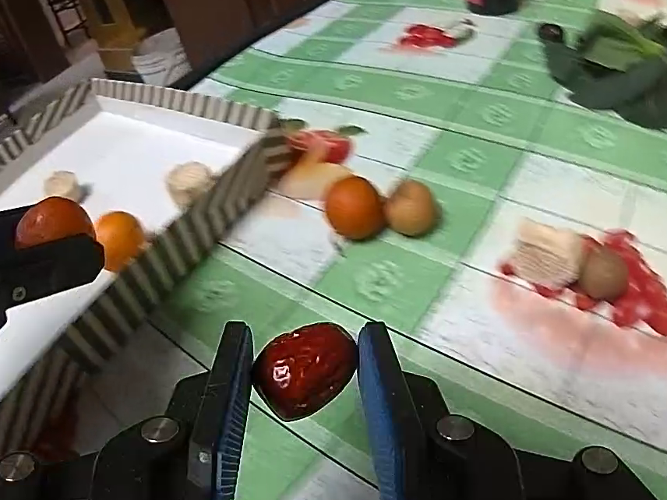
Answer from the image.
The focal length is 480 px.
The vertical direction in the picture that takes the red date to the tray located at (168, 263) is up.
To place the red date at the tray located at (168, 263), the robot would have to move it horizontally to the left in the image.
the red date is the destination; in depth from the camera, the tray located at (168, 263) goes closer
